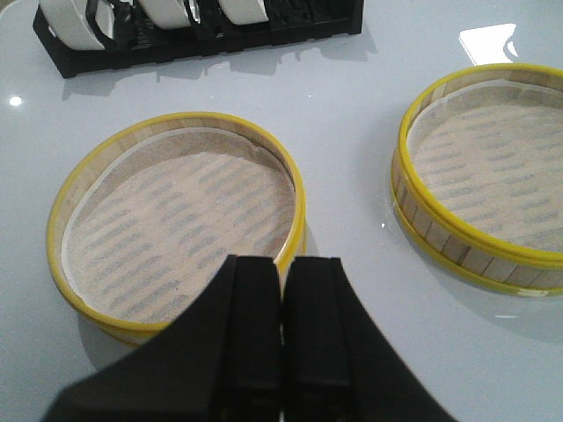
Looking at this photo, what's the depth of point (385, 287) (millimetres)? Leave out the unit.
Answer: 380
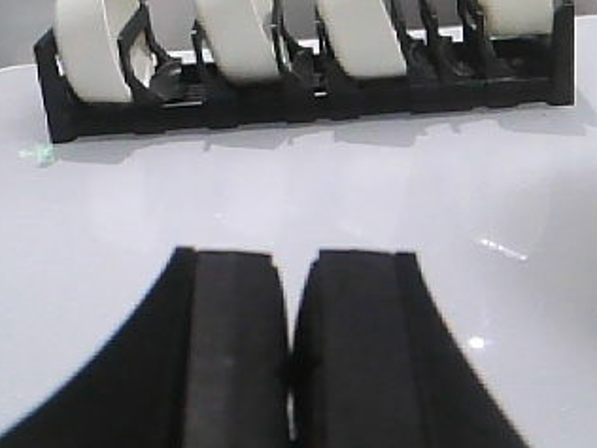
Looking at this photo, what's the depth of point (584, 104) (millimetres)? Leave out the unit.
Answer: 690
